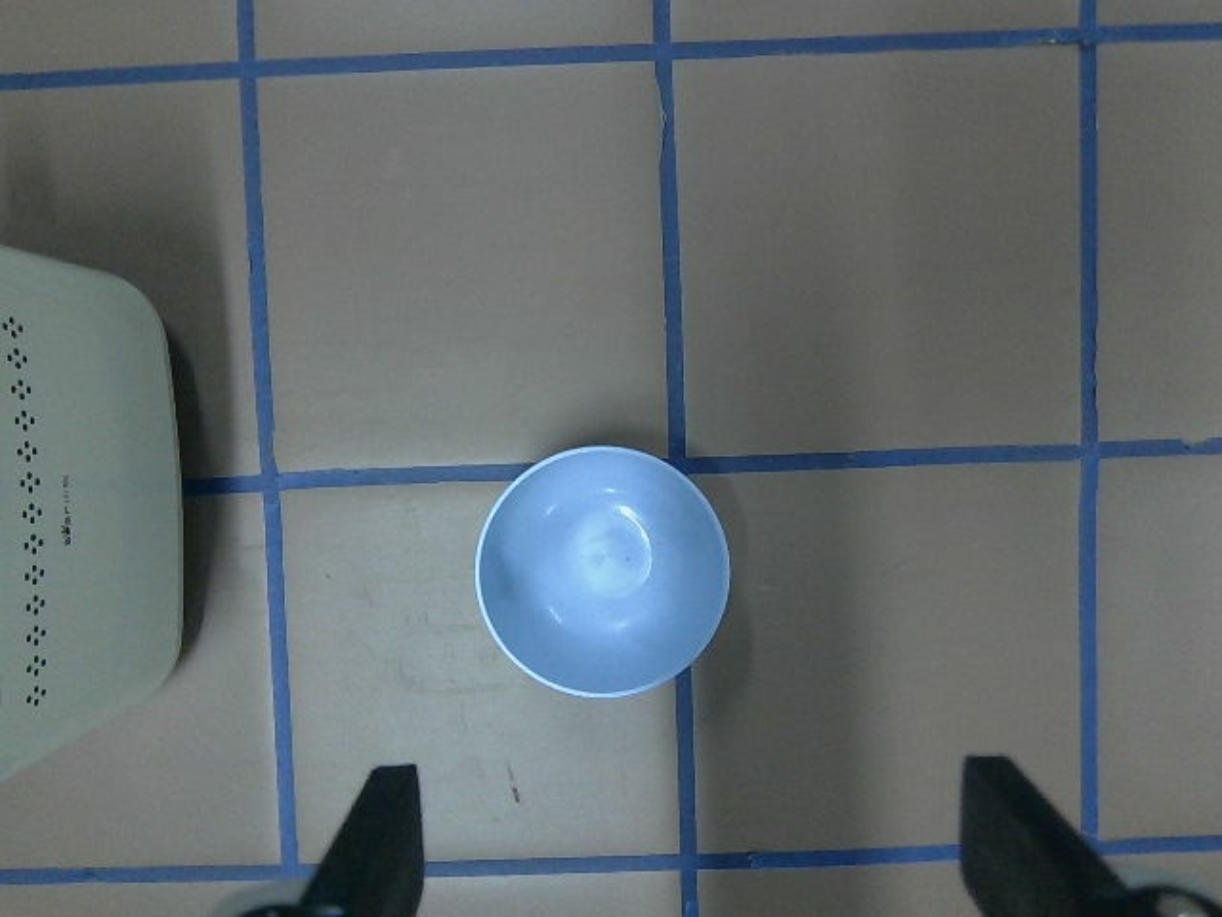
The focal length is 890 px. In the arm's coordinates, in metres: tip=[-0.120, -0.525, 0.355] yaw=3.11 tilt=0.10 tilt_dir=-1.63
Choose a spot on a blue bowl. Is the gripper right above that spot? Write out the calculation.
Blue bowl: pixel (600, 558)
Going straight down, the gripper lands at: (641, 550)
Error right in the picture: about -0.024 m
Error up in the picture: about -0.005 m
Picture right, in the arm's axes = (cos(yaw), sin(yaw)) = (cos(3.11), sin(3.11)) = (-1.000, 0.032)
Picture up, in the arm's axes = (-sin(yaw), cos(yaw)) = (-0.032, -1.000)
Move = error right * picture right + error up * picture up = -0.024 * (-1.000, 0.032) + (-0.005) * (-0.032, -1.000) = (0.024, 0.004) m
New position = tip + move = (-0.120, -0.525) + (0.024, 0.004) = (-0.096, -0.521) m
Distance to move = sqrt(0.024^2 + 0.004^2) = 0.024 m
Lined up (within 0.02 m)? 0.024 >= 0.02, so no
